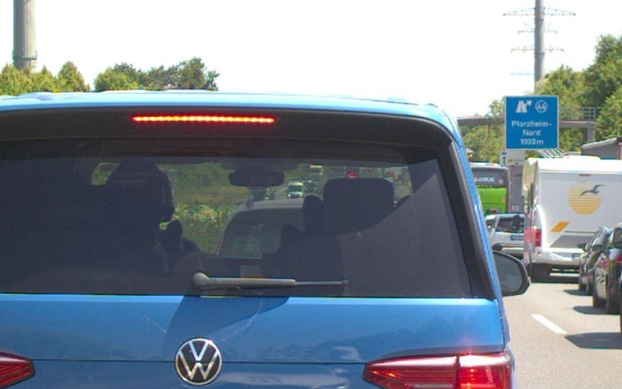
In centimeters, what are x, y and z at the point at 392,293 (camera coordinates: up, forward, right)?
(-27, 664, 23)

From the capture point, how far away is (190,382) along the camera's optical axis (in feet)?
21.8

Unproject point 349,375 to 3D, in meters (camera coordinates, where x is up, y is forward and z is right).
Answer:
(-0.50, 6.62, 0.11)

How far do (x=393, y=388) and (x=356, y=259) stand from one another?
0.40 metres

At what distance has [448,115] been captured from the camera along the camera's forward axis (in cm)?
729

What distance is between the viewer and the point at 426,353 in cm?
668

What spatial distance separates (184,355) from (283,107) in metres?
0.95

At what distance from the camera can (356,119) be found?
21.8ft

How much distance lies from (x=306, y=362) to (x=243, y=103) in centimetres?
92

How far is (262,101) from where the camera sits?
7405 millimetres

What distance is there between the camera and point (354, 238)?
22.3ft

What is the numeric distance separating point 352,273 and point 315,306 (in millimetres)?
148

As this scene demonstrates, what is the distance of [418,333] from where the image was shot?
664cm

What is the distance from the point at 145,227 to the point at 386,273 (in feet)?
2.69

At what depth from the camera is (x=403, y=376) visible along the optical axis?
264 inches

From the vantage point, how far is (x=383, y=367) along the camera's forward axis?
663 cm

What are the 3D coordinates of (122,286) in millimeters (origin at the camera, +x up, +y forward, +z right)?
(-253, 6635, -521)
